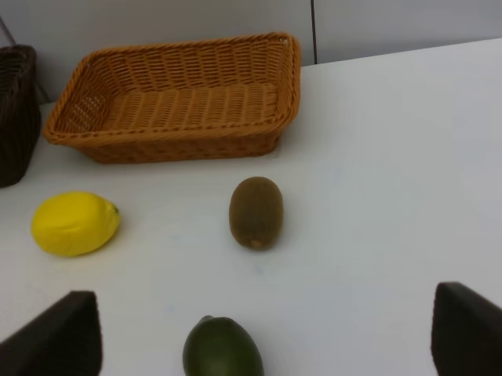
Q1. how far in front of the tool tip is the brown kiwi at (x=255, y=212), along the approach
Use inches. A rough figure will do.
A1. 12

